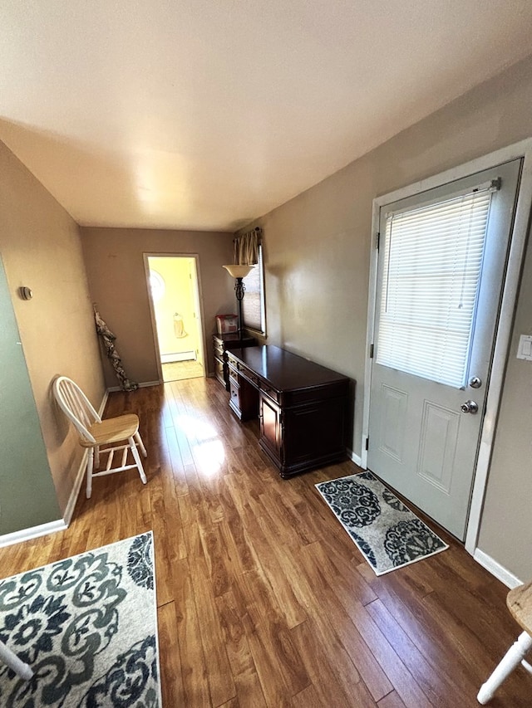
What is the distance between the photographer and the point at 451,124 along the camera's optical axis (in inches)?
57.3

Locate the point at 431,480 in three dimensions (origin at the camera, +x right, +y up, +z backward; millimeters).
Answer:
(1045, -801, -1791)

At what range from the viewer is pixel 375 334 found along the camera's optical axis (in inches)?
81.9

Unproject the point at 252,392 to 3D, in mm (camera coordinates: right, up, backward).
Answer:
(-159, -444, -3299)

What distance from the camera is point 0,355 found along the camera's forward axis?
157 centimetres

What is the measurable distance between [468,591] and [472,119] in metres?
2.32

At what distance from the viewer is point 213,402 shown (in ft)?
13.1

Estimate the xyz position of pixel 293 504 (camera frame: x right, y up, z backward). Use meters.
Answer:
(0.19, -1.08, -2.04)

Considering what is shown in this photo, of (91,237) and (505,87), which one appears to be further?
(91,237)

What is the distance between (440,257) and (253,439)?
224 cm

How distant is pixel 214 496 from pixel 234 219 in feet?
11.3

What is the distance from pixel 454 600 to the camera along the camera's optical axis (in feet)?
4.54

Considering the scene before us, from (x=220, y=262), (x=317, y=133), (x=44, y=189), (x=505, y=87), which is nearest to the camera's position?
(x=505, y=87)

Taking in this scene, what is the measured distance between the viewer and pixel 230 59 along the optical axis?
1.14m

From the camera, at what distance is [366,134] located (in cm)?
174

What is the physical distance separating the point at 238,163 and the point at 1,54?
136 centimetres

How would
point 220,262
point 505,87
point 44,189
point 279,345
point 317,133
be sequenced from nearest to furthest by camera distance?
1. point 505,87
2. point 317,133
3. point 44,189
4. point 279,345
5. point 220,262

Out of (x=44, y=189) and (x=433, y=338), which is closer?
(x=433, y=338)

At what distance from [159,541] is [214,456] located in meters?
0.93

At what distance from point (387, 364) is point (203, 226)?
3549 mm

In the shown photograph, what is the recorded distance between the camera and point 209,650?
122 centimetres

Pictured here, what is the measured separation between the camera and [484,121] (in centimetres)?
133

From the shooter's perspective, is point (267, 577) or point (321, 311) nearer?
point (267, 577)
